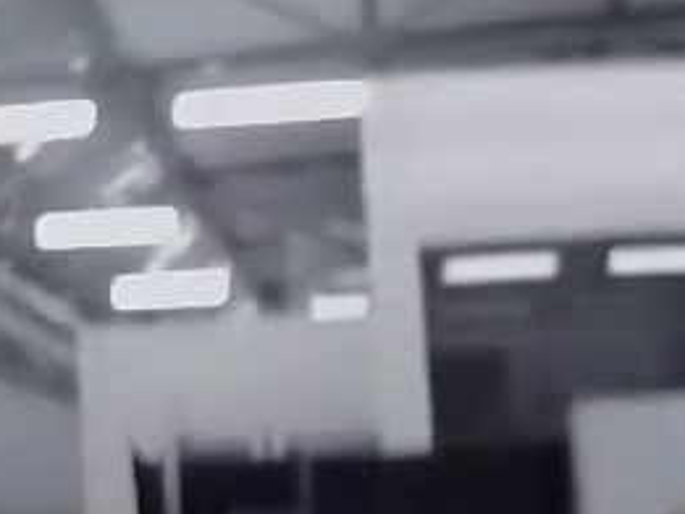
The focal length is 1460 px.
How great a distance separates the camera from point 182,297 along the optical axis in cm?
766.2

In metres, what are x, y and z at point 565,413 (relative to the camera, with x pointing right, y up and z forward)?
(0.857, -0.604, 5.544)

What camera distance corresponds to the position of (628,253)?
18.221 ft

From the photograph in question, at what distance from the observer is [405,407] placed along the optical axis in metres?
5.718

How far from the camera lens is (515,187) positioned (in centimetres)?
557.6

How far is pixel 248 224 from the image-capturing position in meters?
7.592

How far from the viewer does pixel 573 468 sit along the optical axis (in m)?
5.510

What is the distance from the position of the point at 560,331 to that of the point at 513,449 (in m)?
0.499

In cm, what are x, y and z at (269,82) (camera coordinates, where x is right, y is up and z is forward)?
(-33.7, 78.6, 652.3)

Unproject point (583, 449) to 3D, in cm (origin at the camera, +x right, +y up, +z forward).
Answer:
(92.4, -74.5, 550.4)

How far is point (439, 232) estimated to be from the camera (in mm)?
5645

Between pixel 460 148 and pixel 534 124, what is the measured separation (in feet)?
1.002

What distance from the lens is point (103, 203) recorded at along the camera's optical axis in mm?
7794

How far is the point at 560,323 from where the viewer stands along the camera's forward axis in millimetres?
5607

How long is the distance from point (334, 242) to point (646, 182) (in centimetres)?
236.4
